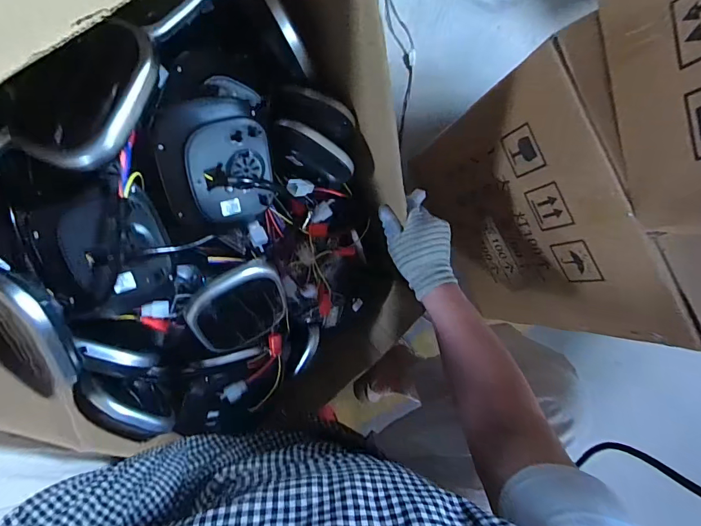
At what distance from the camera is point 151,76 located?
35.5cm

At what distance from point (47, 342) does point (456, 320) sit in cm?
42.1

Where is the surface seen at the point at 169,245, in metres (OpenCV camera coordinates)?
(-0.204, -0.020, 0.456)

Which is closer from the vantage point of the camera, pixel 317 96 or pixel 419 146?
pixel 317 96

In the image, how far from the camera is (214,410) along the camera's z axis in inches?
22.63

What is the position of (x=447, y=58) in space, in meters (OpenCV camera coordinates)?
(0.245, -0.517, 1.054)

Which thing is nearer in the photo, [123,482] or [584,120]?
[123,482]

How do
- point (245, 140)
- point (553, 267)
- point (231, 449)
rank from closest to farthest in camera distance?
point (245, 140), point (231, 449), point (553, 267)

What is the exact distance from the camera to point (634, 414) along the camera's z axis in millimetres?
684

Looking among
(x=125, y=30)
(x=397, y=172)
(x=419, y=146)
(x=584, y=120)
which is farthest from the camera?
(x=419, y=146)

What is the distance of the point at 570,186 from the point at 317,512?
509 millimetres

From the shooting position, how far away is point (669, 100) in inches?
17.65

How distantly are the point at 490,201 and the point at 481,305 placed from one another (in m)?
0.36

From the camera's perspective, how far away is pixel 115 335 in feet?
1.58

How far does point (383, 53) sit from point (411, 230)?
223 mm

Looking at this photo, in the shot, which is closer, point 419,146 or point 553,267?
point 553,267

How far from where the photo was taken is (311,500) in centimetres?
30.9

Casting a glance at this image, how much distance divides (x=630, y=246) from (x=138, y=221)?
0.59 metres

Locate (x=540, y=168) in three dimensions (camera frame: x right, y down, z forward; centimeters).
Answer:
(27.3, -13.6, 60.8)

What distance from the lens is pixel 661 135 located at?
0.46 meters

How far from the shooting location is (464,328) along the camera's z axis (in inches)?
19.37

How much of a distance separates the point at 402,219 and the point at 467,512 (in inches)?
12.83

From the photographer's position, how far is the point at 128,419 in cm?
45.6
